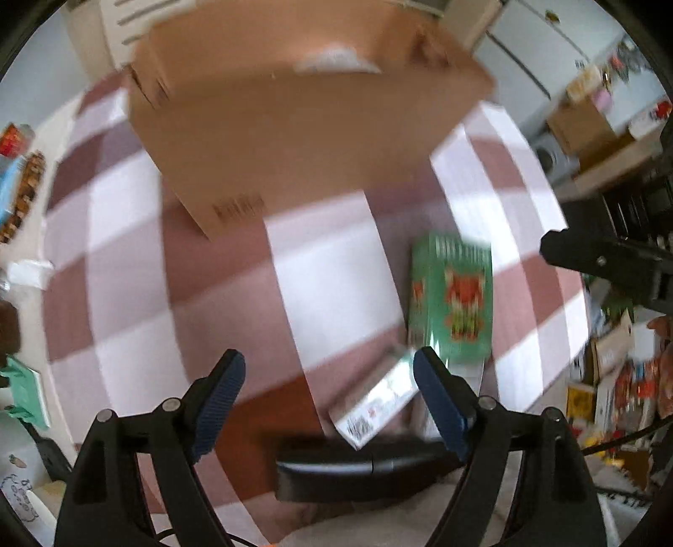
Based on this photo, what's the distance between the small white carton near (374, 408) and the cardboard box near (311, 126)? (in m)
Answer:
Around 0.204 metres.
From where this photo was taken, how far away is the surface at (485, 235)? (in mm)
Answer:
276 millimetres or so.
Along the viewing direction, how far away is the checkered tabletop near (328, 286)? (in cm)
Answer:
Roughly 23.2 centimetres from the viewpoint.
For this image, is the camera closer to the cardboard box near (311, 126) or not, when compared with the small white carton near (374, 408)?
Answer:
Yep
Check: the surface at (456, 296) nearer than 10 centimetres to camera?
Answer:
Nope
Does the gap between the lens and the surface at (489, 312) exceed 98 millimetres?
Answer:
Yep
